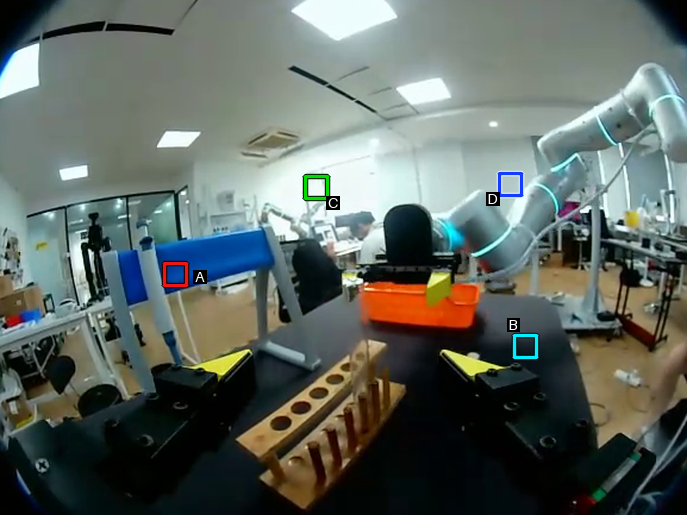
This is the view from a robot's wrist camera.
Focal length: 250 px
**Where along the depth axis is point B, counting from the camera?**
0.39 m

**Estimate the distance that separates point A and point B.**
0.62 m

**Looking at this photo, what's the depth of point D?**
4.13 m

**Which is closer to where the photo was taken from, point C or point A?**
Point A

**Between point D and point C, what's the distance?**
4.57 m

